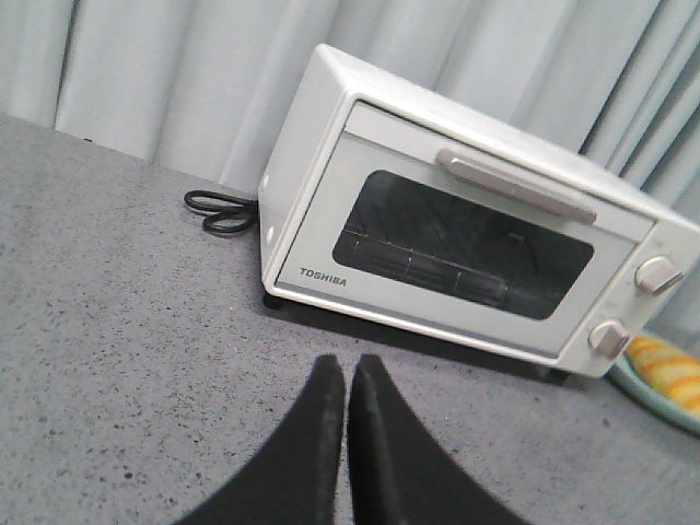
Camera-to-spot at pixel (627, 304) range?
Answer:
About 496 millimeters
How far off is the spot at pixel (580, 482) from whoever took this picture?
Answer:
About 437 millimeters
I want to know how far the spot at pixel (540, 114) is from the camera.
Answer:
About 726 millimeters
